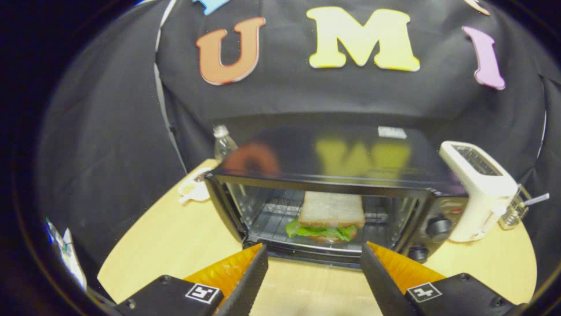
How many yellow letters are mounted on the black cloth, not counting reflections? One
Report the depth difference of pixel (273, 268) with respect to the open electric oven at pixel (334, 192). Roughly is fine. 7 cm
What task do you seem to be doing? Toasting a sandwich
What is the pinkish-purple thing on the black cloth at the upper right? It is a decorative letter that looks like an I.
